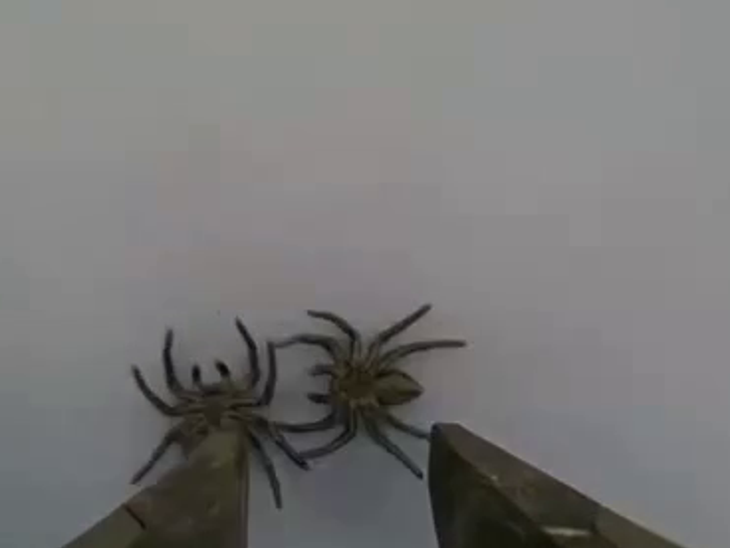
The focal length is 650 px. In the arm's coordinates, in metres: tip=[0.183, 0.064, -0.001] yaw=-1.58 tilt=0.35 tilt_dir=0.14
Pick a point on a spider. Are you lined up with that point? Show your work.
Spider: pixel (373, 388)
Where the gripper would land: (340, 448)
Error right in the image ≈ 0.006 m
Error up in the image ≈ 0.011 m
Image right, in the arm's axes = (cos(yaw), sin(yaw)) = (cos(-1.58), sin(-1.58)) = (-0.009, -1.000)
Image up, in the arm's axes = (-sin(yaw), cos(yaw)) = (1.000, -0.009)
Move = error right × image right + error up × image up = 0.006 × (-0.009, -1.000) + 0.011 × (1.000, -0.009) = (0.011, -0.006) m
Target = tip + move = (0.183, 0.064) + (0.011, -0.006) = (0.194, 0.058) m
Distance to move = √(0.011² + (-0.006)²) = 0.013 m
Lined up (within 0.02 m)? 0.013 < 0.02, so yes
